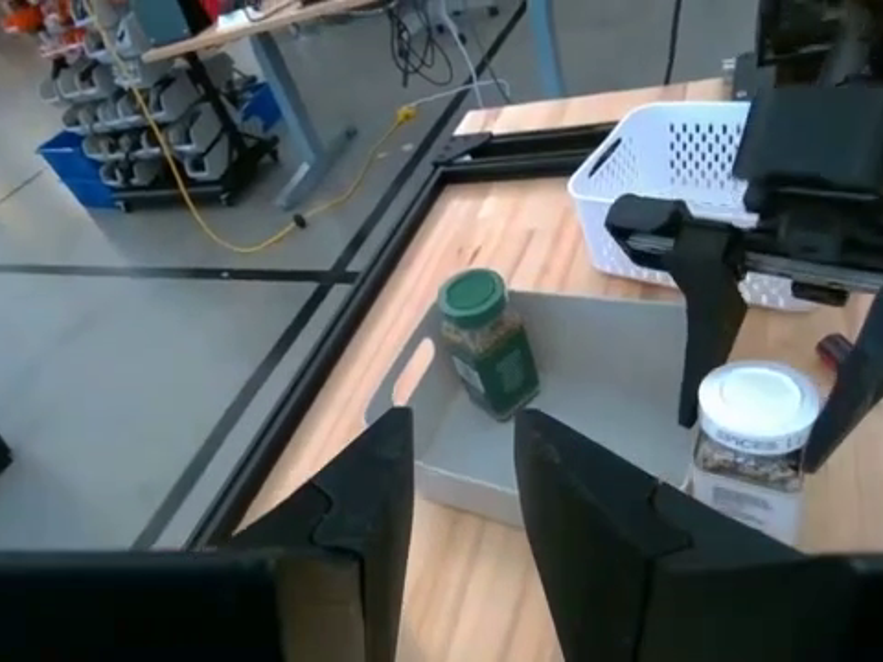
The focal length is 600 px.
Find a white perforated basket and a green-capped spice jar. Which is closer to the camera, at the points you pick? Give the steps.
White perforated basket: at (663, 157), depth: about 54.7 cm
Green-capped spice jar: at (484, 333), depth: about 38.2 cm
Depths: 38.2 < 54.7
Answer: green-capped spice jar
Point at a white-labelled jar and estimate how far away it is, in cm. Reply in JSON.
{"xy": [758, 396], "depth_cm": 24.2}
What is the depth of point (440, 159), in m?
0.72
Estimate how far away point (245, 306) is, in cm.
230.1
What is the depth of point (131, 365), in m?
2.27
